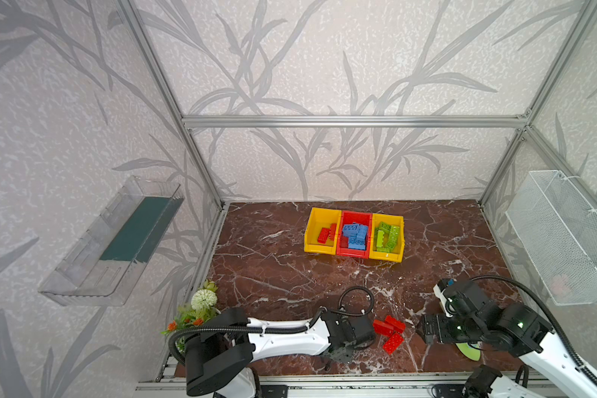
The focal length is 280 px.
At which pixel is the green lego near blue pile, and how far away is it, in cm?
(394, 233), 109.0 cm
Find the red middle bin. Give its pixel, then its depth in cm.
(349, 216), 107.6 cm
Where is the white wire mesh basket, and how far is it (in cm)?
(574, 255), 65.0 cm
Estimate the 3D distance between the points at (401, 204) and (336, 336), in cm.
78.0
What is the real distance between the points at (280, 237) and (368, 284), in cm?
40.1
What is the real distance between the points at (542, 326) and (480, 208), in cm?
85.4
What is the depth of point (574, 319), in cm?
79.9
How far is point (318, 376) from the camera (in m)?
0.80
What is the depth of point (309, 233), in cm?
104.6
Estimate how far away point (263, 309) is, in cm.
92.5
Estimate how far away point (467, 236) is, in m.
1.12
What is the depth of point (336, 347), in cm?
58.0
